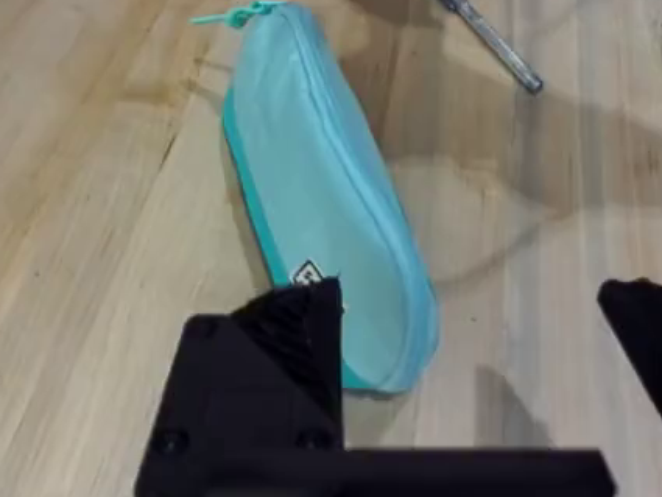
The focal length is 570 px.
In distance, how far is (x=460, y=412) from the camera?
12.21 inches

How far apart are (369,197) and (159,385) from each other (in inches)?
5.92

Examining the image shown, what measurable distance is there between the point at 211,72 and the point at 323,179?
18.8cm

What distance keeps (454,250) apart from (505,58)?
18.2 cm

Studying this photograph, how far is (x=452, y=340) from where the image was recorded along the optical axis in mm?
330

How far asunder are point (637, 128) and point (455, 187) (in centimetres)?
16.5

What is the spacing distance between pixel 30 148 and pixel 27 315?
4.50 inches

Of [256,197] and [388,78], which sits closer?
[256,197]

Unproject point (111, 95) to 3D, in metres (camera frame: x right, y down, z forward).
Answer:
(-0.149, -0.104, 0.390)

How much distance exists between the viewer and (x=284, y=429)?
0.347ft

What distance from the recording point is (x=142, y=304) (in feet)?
1.053

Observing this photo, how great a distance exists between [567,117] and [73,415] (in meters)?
0.385

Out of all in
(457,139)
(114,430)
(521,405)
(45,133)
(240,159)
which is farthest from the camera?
(457,139)

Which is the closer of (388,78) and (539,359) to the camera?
(539,359)

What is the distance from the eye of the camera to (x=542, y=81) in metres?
0.432

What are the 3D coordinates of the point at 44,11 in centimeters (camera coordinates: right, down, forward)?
(-20.9, -17.3, 42.0)

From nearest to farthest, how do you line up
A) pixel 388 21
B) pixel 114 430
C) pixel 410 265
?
pixel 410 265 < pixel 114 430 < pixel 388 21

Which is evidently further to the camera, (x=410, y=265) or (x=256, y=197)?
(x=256, y=197)

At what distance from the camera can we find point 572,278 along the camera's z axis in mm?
360

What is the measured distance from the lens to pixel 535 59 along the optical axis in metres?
0.455

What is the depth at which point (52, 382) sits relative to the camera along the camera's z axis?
0.296 meters

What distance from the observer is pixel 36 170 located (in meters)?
0.356

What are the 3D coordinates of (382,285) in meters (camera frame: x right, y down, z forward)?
(0.024, 0.018, 0.265)
